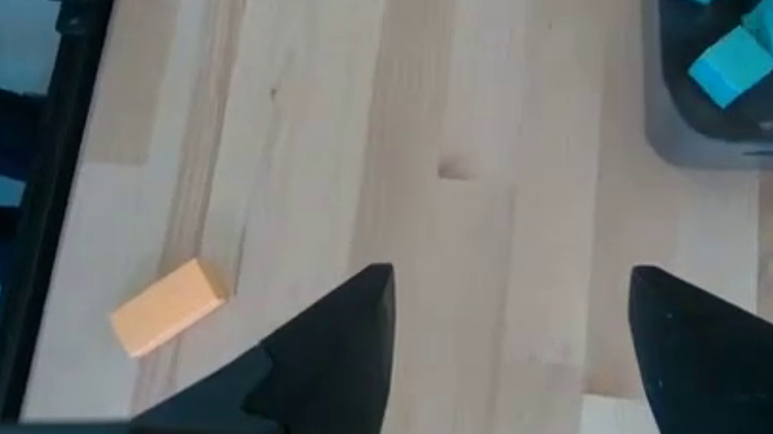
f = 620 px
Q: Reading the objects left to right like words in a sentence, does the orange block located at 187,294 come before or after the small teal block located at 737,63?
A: before
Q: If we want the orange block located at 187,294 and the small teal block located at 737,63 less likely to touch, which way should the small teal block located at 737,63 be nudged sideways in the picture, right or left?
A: right
